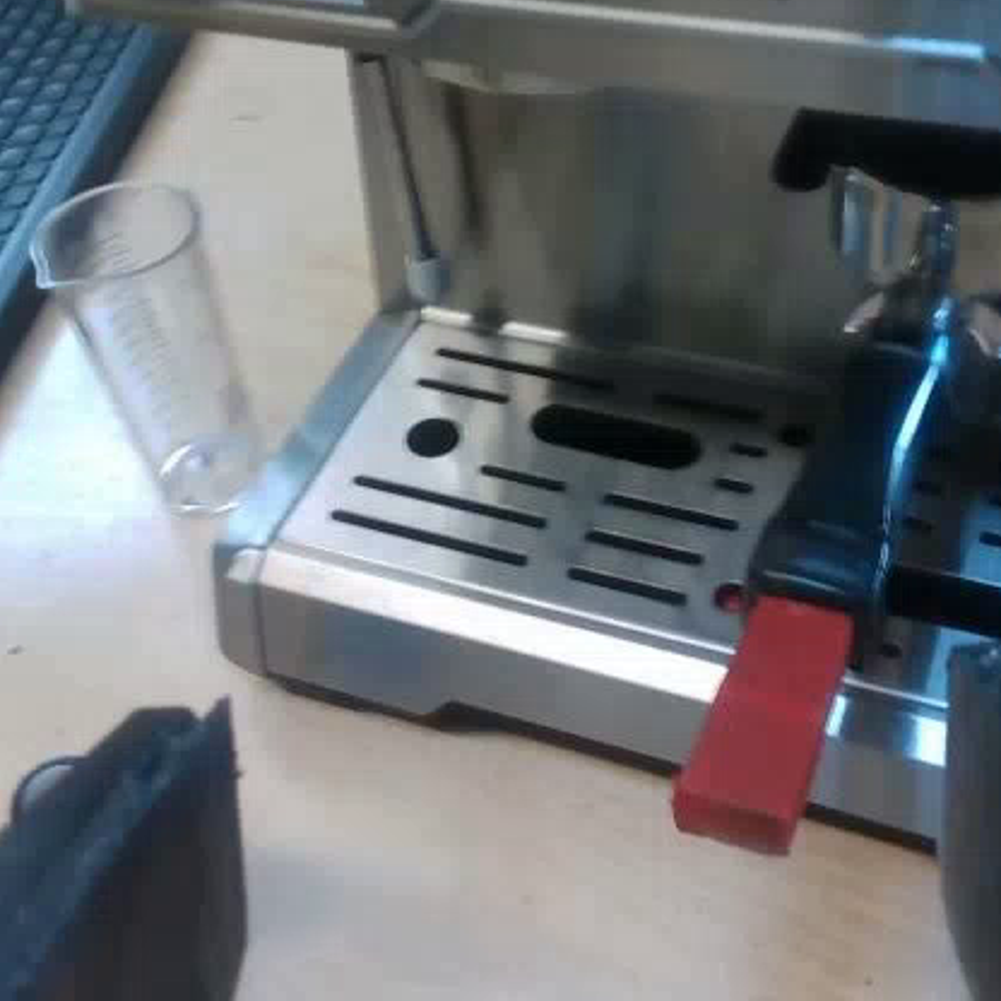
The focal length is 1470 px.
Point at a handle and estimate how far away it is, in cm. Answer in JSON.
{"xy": [742, 785], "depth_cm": 25.8}
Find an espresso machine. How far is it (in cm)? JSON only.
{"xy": [838, 196], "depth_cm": 35.0}
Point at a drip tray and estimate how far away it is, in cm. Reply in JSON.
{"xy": [581, 494], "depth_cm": 45.1}
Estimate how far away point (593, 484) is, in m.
0.45
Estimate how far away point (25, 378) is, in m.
0.60
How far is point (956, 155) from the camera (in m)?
0.33
